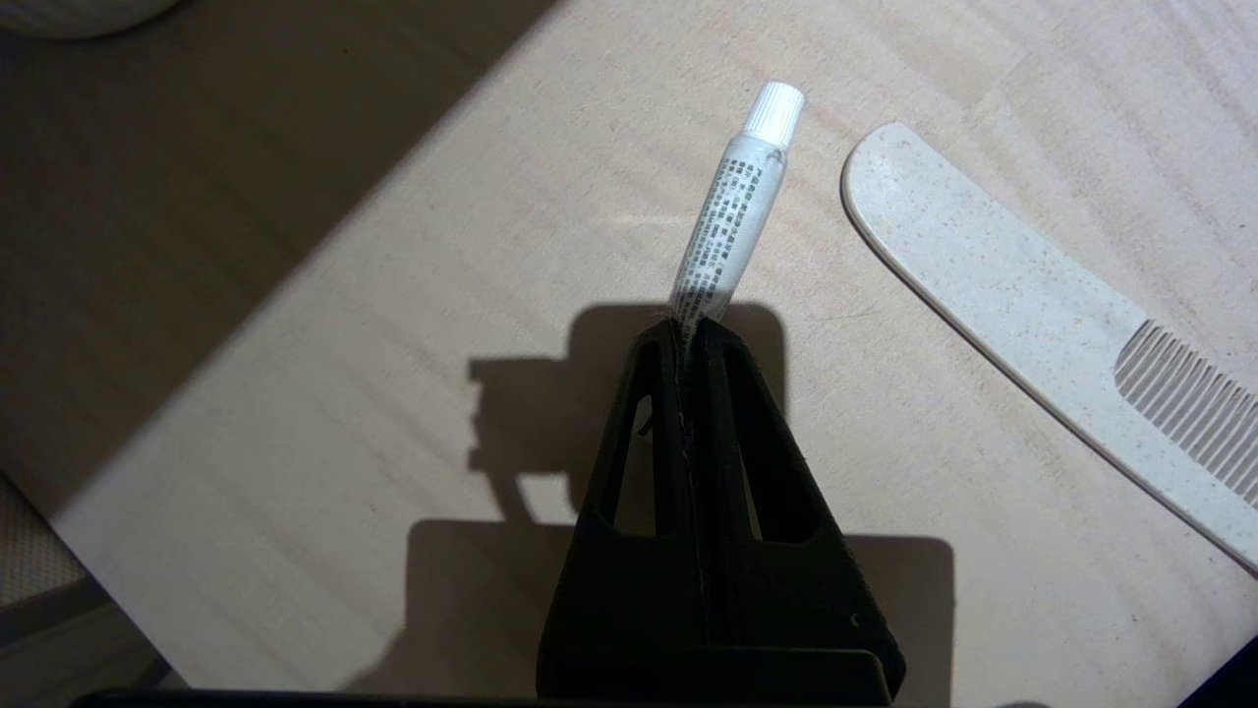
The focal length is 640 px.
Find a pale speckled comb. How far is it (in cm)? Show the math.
Location: (1042, 315)
Endpoints: (1030, 395), (1113, 290)
Size in pixels = √((1113 − 1030)² + (395 − 290)²) = 134 px
Physical size ≈ 2.6 cm
Distance from the camera = focal length × physical size / size in pixels = 640 × 2.6 / 134 = 12.4 cm
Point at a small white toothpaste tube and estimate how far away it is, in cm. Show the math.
Location: (732, 211)
Endpoints: (691, 325), (786, 83)
Size in pixels = √((786 − 691)² + (325 − 83)²) = 260 px
Physical size ≈ 5.0 cm
Distance from the camera = focal length × physical size / size in pixels = 640 × 5.0 / 260 = 12.3 cm
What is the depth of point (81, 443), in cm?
13.4
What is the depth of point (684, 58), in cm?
12.8
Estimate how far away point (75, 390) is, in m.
0.134
